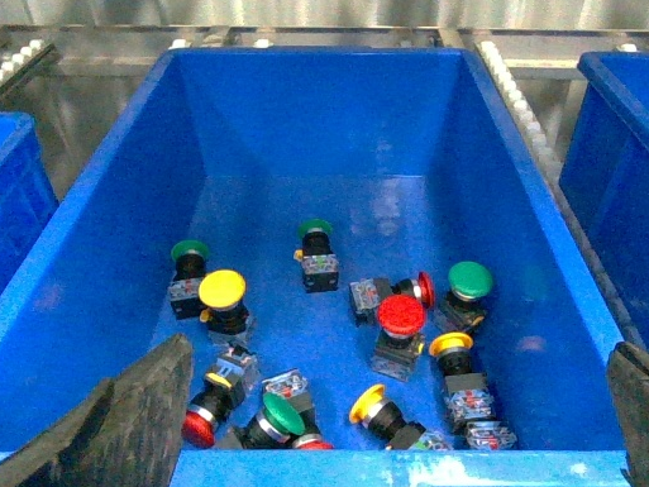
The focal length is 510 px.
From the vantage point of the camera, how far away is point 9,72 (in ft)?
2.93

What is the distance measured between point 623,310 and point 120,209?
454 mm

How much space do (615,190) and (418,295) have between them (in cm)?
22.1

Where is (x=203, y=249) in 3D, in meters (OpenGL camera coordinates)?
(-0.127, -0.007, -0.536)

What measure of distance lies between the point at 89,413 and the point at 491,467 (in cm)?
18.5

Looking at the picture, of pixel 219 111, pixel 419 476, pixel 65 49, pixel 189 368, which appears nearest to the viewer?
pixel 189 368

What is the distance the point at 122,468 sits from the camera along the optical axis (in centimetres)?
7.5

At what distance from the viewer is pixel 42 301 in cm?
31.9

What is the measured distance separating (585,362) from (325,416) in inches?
8.17

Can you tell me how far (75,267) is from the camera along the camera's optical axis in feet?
1.17

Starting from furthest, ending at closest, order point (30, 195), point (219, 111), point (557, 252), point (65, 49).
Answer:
1. point (65, 49)
2. point (219, 111)
3. point (30, 195)
4. point (557, 252)

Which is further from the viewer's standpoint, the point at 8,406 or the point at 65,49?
the point at 65,49

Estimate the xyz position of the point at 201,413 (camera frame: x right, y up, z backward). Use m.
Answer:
(-0.092, -0.128, -0.385)

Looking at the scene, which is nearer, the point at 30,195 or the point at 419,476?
the point at 419,476

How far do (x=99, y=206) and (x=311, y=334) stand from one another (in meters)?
0.22

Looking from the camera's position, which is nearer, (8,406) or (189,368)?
(189,368)

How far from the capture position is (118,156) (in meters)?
0.43

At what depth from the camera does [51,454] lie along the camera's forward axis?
6.9cm

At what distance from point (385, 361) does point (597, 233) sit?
0.885ft

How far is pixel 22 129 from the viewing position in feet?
1.47

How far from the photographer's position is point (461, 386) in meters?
0.41

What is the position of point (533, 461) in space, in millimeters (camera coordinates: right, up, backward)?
(90, -94, -212)

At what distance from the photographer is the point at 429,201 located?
646 millimetres
